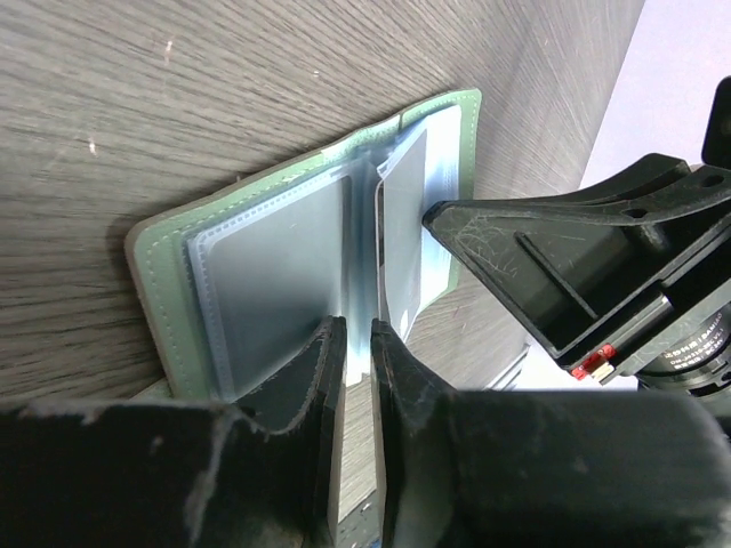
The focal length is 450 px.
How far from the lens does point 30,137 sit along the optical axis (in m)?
0.069

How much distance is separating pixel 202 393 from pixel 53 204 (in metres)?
0.058

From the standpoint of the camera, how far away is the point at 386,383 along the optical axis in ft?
0.293

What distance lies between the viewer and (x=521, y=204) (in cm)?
18.1

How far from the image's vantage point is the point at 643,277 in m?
0.177

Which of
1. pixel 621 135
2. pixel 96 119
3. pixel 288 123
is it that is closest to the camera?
pixel 96 119

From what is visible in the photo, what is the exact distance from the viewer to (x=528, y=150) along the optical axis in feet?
1.044

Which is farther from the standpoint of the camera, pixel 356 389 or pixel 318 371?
pixel 356 389

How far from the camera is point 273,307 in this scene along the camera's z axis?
12.7 cm

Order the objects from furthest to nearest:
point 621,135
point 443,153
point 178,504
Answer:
1. point 621,135
2. point 443,153
3. point 178,504

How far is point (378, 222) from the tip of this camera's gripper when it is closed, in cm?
3.7

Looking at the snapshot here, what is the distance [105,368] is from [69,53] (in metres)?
0.060

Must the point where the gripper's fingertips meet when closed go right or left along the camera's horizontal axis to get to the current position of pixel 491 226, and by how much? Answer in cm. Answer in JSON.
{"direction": "right", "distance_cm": 5.3}

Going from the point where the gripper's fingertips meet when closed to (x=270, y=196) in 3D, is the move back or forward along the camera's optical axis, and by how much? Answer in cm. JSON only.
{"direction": "back", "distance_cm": 3.6}

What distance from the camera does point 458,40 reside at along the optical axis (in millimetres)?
177

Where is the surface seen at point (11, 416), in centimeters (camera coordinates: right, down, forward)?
(-2.7, 1.1, 3.4)

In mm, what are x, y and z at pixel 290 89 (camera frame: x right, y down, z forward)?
(-19, -47, 112)

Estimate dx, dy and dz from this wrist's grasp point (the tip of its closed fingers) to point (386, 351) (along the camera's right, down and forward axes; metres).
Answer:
(0.008, 0.000, -0.040)

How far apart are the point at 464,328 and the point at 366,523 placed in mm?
147

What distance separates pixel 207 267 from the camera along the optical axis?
0.103 meters

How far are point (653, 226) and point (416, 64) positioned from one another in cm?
11.2

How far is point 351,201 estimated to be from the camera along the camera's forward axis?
0.146 m

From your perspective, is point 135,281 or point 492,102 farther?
point 492,102

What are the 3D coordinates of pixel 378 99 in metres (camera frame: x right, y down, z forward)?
(0.004, -0.057, 0.145)

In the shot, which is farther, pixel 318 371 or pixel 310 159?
pixel 310 159

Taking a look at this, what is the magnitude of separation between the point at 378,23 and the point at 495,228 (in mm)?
86
